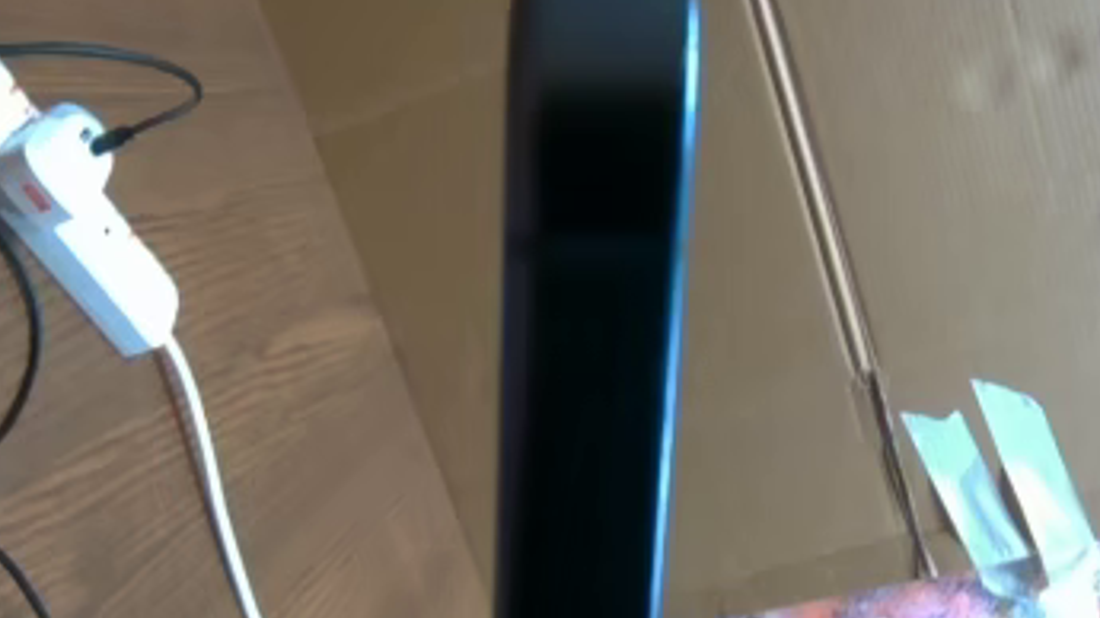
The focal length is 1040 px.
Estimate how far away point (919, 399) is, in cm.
97.3
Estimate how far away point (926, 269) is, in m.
0.94
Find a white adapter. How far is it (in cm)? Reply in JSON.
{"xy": [23, 154], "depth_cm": 53.2}
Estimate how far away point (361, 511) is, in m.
0.89
